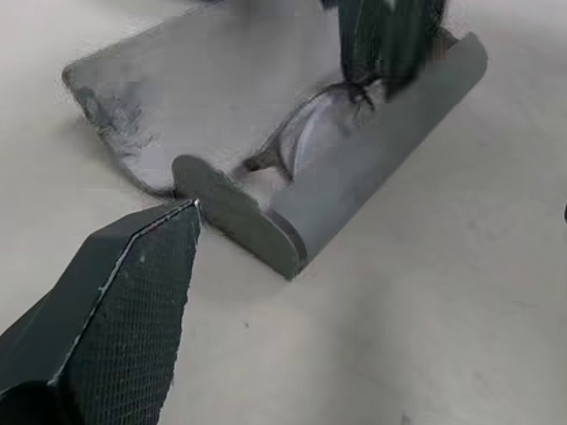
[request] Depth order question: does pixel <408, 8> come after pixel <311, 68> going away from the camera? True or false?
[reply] False.
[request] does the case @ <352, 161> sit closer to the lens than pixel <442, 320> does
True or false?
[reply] False.
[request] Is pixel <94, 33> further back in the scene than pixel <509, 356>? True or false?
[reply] True.
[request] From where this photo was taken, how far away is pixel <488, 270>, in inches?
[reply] Depth: 7.1 in.
